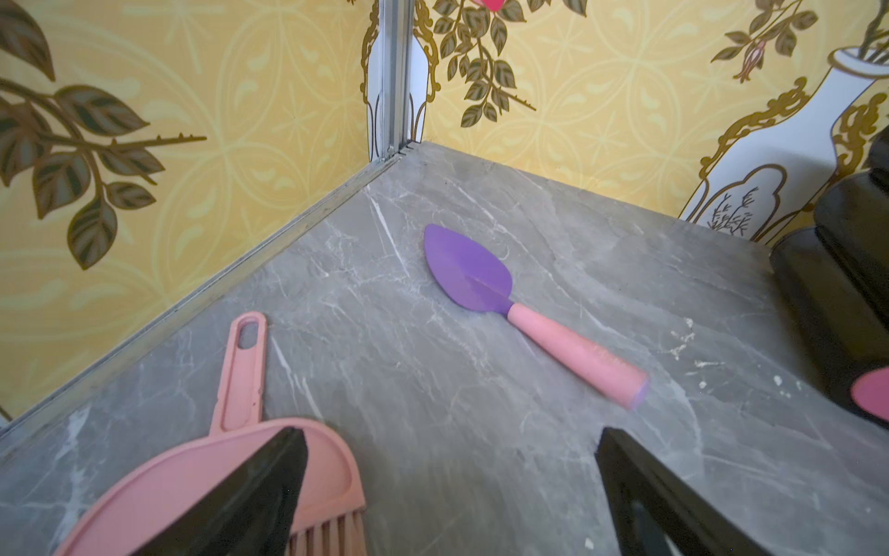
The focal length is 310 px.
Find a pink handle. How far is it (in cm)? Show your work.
Position in the image: (594, 363)
Opposite edges: (568, 368), (586, 338)
Size in pixels = √((586 - 568)² + (368 - 338)²) = 35 px
Real size ≈ 2.3 cm
Depth = focal length · real size / size in pixels = 310 · 2.3 / 35 = 20.4 cm
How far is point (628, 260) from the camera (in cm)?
35.2
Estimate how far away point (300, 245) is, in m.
0.30
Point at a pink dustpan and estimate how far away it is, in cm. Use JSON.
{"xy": [171, 481], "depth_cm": 14.9}
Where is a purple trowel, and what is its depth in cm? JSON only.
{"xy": [470, 273], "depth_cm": 29.1}
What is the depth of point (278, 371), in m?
0.20
